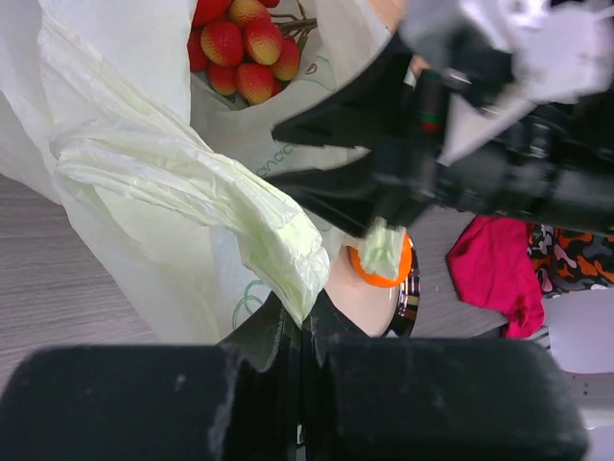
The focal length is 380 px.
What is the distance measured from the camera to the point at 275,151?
0.324 m

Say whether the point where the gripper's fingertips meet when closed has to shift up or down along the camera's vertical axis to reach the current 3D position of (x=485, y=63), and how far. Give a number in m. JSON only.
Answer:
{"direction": "up", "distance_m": 0.076}

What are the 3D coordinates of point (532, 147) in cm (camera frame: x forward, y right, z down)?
(17.6, 10.6, -4.0)

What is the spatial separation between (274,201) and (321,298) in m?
0.033

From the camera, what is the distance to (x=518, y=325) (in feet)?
2.378

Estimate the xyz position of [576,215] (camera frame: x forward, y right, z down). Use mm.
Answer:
(183, 132, -8)

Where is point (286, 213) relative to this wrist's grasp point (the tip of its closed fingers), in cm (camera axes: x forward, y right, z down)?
(-3.3, -0.3, -2.4)

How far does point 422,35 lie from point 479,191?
0.087 m

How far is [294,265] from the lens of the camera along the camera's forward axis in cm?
11.2

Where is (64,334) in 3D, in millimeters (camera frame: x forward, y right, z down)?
(290, -189, 79)

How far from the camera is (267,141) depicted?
0.332 metres

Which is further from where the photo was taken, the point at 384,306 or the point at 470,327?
the point at 470,327

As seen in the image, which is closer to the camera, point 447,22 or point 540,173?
point 447,22

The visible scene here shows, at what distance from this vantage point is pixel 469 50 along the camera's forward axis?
126 millimetres

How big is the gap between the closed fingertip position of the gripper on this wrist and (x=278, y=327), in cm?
5.9

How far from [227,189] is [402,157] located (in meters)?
0.086

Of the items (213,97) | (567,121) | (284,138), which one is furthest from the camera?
(213,97)

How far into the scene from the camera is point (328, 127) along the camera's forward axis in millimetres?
233

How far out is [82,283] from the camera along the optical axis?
300mm

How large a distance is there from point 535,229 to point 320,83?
594 mm

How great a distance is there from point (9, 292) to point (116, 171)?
224mm

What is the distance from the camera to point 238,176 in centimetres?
11.7

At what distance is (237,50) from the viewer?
13.32 inches

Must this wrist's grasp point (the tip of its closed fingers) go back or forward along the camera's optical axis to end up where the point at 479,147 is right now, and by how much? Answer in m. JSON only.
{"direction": "forward", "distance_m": 0.026}

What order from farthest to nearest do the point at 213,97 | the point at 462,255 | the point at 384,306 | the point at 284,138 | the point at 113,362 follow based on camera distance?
1. the point at 462,255
2. the point at 384,306
3. the point at 213,97
4. the point at 284,138
5. the point at 113,362

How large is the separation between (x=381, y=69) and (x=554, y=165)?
9.5cm

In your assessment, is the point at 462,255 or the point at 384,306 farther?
the point at 462,255
